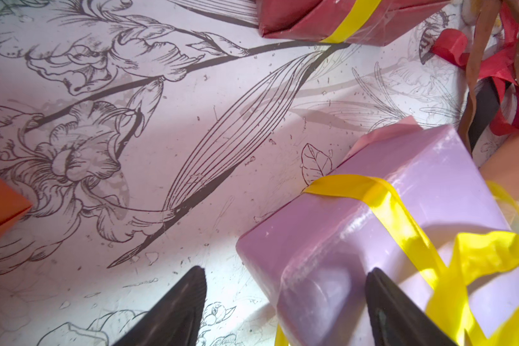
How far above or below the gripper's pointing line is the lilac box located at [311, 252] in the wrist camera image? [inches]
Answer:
Offset is 0.6 inches up.
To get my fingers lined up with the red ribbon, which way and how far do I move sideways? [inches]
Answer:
Looks like 9.8 inches to the right.
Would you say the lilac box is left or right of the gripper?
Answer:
Hmm, right.
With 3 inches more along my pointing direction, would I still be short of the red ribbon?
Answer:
yes
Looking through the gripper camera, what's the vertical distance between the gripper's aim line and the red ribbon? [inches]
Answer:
2.4 inches up.
